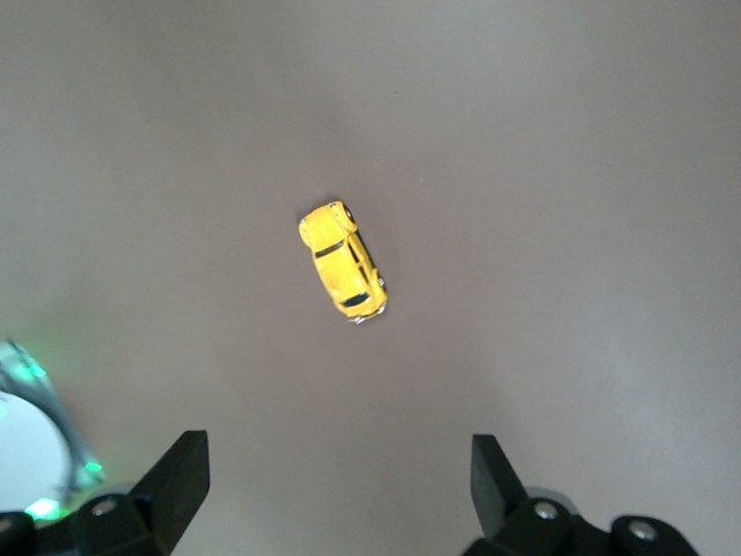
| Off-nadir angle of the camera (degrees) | 17 deg |
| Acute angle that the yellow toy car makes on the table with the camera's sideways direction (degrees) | 61 deg |
